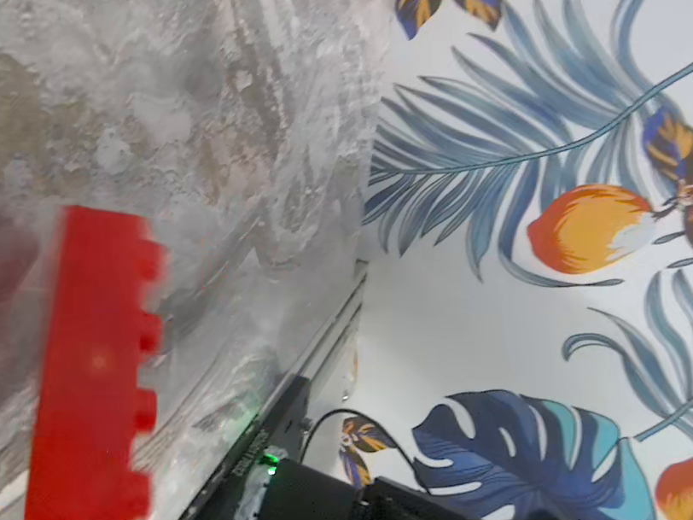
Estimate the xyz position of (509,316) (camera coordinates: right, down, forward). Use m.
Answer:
(0.141, 0.049, 0.606)

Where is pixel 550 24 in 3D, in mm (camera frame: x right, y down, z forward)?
(155, -181, 529)

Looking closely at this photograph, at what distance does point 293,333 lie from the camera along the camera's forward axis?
0.379 m

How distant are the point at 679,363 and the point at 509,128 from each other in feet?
0.762

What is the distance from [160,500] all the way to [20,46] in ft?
0.618

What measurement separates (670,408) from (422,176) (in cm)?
28.0

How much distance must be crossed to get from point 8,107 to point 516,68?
0.495 m

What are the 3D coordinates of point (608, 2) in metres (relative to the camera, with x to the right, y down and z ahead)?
(0.191, -0.187, 0.515)

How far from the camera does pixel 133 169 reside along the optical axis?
0.164m

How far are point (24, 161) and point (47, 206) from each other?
0.045 feet

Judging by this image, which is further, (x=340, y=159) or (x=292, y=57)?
(x=340, y=159)

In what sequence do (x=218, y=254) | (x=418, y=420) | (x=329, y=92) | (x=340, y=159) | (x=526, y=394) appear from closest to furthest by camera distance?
(x=218, y=254)
(x=329, y=92)
(x=340, y=159)
(x=526, y=394)
(x=418, y=420)

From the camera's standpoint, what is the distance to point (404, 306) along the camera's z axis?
24.89 inches

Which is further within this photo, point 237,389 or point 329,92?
point 329,92

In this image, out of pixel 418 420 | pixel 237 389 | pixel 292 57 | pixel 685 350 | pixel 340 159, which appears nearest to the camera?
pixel 292 57

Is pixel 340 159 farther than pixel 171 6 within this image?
Yes

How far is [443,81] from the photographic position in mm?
561

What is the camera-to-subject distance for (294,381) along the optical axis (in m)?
0.412

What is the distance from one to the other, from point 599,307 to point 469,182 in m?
0.149

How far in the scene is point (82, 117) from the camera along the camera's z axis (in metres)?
0.136

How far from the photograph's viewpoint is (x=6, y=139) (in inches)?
4.45

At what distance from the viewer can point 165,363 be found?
0.213m

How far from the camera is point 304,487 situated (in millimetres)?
360
